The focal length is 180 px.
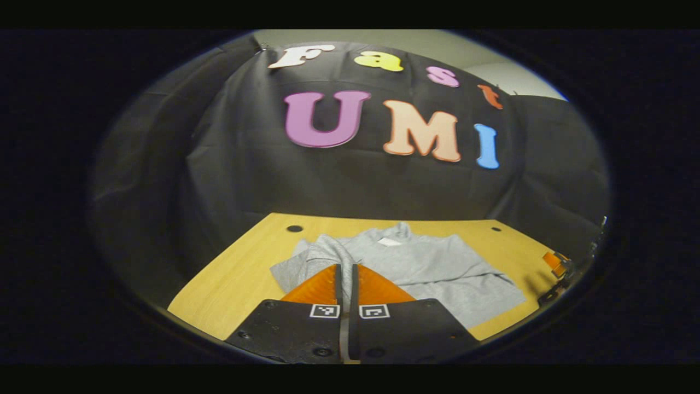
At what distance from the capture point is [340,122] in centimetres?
57.9

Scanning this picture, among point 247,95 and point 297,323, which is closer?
point 297,323

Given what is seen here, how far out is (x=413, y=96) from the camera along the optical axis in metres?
0.568

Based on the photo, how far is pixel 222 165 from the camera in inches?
21.79

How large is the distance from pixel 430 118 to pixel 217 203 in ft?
3.227

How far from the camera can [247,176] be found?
604 mm

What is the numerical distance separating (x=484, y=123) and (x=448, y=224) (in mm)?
606

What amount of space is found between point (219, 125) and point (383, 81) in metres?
0.699

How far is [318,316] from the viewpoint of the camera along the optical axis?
62mm

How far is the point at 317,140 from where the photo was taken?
593 millimetres

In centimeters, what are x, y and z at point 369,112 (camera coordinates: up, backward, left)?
(38.2, -57.7, -7.5)

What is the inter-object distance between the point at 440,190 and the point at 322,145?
0.511m

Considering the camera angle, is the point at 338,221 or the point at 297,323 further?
the point at 338,221

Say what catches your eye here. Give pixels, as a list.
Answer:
- wooden table [234, 279]
- grey long-sleeved garment [432, 262]

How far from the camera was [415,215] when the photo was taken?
68.8 cm

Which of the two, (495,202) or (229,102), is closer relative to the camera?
(229,102)

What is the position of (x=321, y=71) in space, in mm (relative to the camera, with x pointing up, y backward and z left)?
(597, -509, 114)

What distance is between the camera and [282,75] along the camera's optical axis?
19.18 inches
